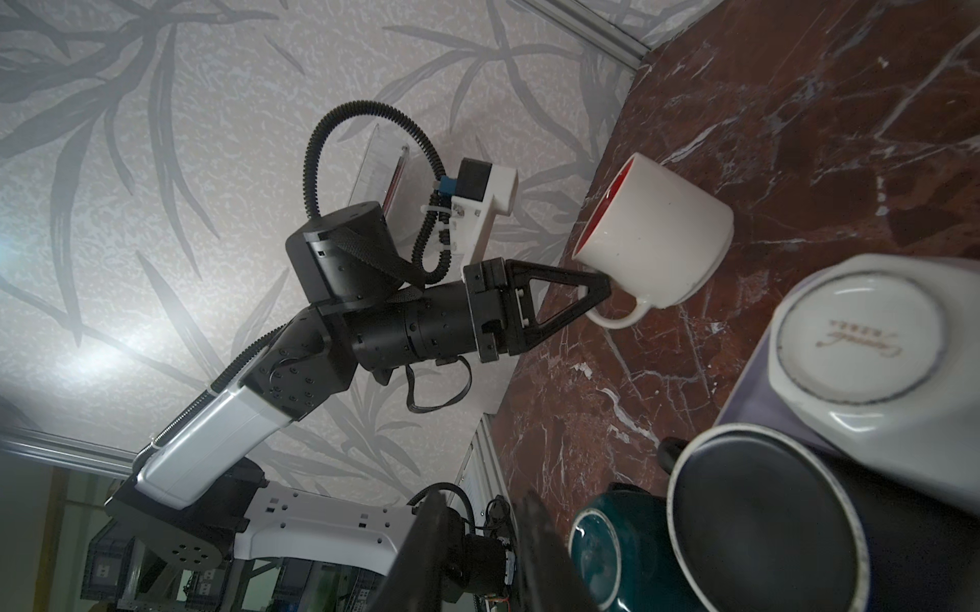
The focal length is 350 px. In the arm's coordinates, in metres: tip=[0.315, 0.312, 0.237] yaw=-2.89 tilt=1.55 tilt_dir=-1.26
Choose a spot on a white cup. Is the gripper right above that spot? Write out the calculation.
White cup: pixel (658, 232)
Going straight down, the gripper lands at: (806, 598)
Error right in the picture ≈ 0.066 m, after correcting for the viewing angle (in raw pixels, the point is left of the landing spot)
Error up in the picture ≈ 0.161 m
Picture right, in the arm's axes = (cos(yaw), sin(yaw)) = (cos(-2.89), sin(-2.89)) = (-0.969, -0.249)
Picture up, in the arm's axes = (-sin(yaw), cos(yaw)) = (0.249, -0.969)
Move = error right × picture right + error up × picture up = 0.066 × (-0.969, -0.249) + 0.161 × (0.249, -0.969) = (-0.024, -0.172) m
New position = tip + move = (0.315, 0.312) + (-0.024, -0.172) = (0.291, 0.140) m
Distance to move = √((-0.024)² + (-0.172)²) = 0.174 m
Lined up (within 0.02 m)? 0.174 ≥ 0.02, so no
